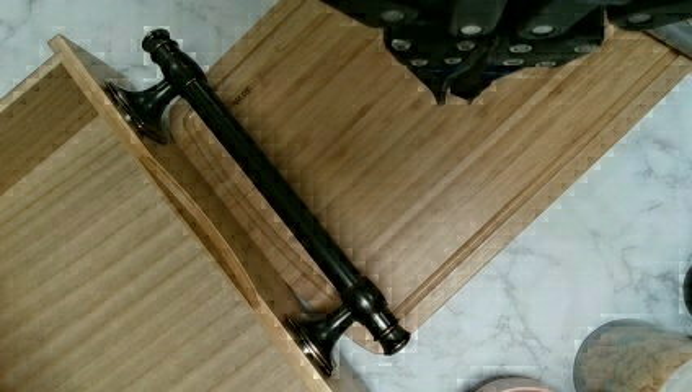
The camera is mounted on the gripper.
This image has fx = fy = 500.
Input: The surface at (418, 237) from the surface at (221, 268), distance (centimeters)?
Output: Estimated: 17.0 cm.
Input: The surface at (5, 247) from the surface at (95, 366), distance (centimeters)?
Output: Estimated: 14.1 cm.
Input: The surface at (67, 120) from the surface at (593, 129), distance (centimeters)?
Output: Estimated: 45.7 cm.
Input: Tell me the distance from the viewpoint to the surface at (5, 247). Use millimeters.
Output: It's roughly 468 mm from the lens.
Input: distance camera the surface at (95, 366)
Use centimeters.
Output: Approximately 44.8 cm.
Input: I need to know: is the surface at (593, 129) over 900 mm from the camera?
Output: no
